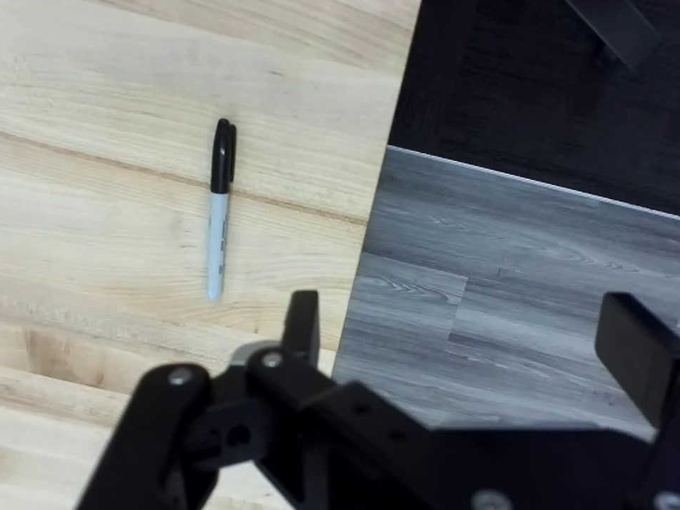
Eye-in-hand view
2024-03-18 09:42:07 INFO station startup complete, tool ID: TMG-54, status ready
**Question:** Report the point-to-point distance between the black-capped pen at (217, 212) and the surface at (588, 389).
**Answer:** A string stretched from the black-capped pen at (217, 212) to the surface at (588, 389) would measure 1347 mm.

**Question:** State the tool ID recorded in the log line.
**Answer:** The tool ID is TMG-54.

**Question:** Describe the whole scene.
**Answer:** A marker lies on a pale wooden surface, to the left of the surface's edge. Beyond the edge there is grey wood-look flooring and a dark area at the upper right. Parts of a black gripper fill the bottom of the view.

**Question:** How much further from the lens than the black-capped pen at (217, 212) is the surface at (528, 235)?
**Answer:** Seen from the camera, the surface at (528, 235) lies further off than the black-capped pen at (217, 212) by about 903 mm.

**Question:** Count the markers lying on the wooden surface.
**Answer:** There is one marker on the wooden surface.

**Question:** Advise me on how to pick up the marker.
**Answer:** Grip it across the middle of its barrel with the jaws on either side, and avoid pulling on the cap.

